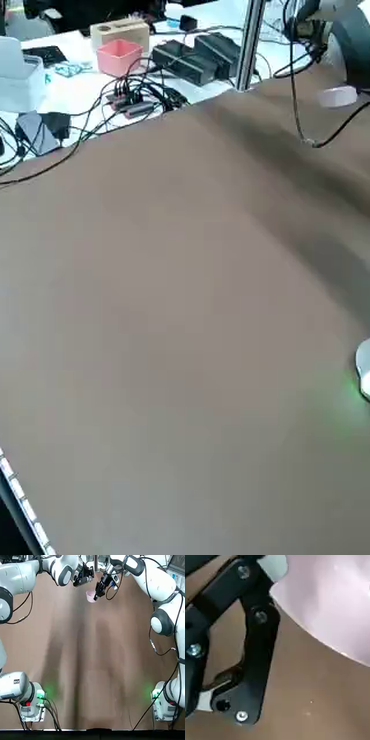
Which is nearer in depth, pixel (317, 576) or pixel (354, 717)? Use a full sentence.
Of pixel (317, 576) and pixel (354, 717), the shallower in depth is pixel (317, 576).

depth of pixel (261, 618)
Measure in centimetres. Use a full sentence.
The camera sees pixel (261, 618) at a depth of 14.8 centimeters.

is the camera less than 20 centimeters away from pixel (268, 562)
yep

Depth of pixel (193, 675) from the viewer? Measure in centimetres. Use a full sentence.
Looking through the camera, pixel (193, 675) is about 15.6 centimeters away.

